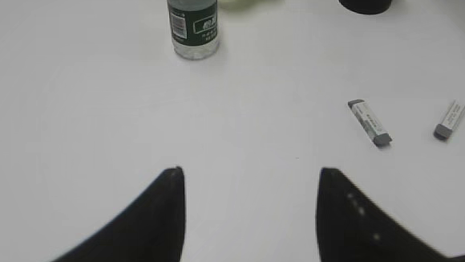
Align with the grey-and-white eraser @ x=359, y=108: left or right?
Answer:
The answer is right.
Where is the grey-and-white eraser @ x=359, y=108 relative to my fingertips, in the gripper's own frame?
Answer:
Go 12.6 cm right, 10.0 cm down and 29.9 cm forward.
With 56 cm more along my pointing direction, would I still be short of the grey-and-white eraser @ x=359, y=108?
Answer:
No
